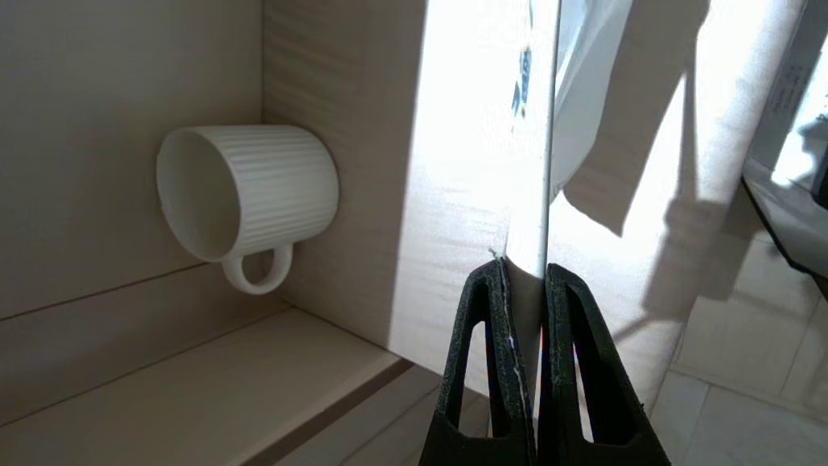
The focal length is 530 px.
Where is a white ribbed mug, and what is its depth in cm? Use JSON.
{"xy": [245, 192], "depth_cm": 33.2}
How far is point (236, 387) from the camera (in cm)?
36.2
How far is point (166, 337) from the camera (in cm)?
39.9
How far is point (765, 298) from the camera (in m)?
0.85
